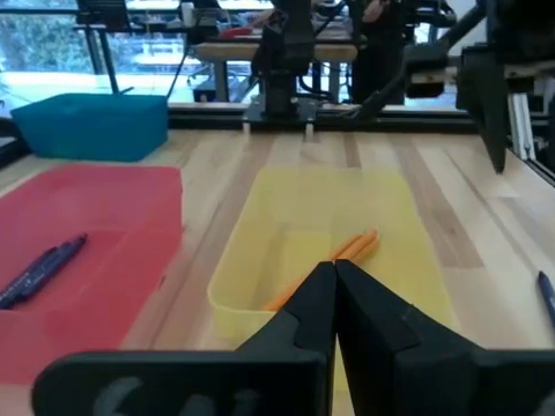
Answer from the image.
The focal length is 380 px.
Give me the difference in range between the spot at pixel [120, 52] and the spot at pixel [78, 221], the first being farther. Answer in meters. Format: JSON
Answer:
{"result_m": 3.580}
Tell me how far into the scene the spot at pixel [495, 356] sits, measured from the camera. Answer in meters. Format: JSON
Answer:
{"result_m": 0.034}
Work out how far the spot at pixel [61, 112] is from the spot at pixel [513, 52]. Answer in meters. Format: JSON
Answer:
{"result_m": 0.559}
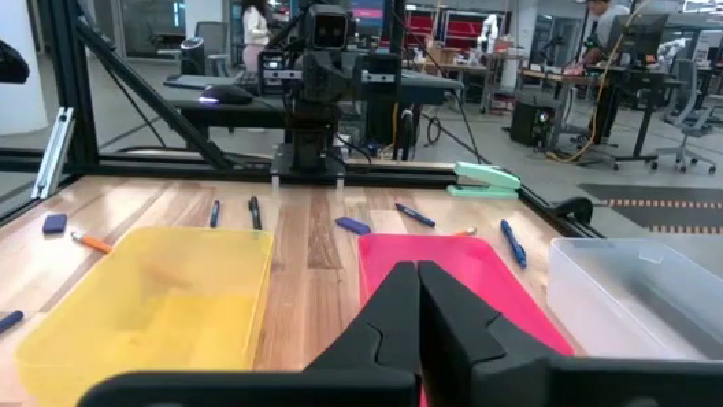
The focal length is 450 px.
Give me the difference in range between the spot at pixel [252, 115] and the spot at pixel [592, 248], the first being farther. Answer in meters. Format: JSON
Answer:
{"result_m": 0.588}
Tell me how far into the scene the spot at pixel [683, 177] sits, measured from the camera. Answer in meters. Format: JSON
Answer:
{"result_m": 4.060}
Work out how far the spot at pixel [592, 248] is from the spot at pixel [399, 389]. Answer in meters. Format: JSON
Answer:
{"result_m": 0.475}
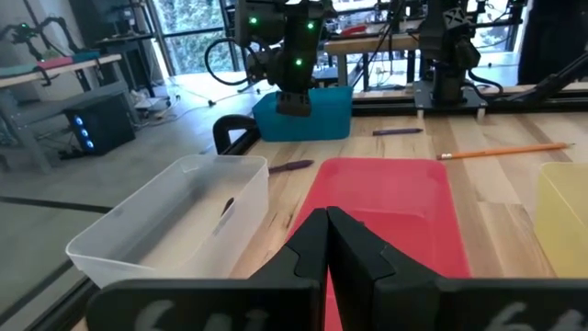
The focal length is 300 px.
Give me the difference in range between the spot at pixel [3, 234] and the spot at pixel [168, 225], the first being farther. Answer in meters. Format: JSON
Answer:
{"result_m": 1.554}
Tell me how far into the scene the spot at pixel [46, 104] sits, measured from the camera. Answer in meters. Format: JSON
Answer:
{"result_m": 2.834}
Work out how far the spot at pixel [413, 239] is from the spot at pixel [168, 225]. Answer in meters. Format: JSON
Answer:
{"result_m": 0.283}
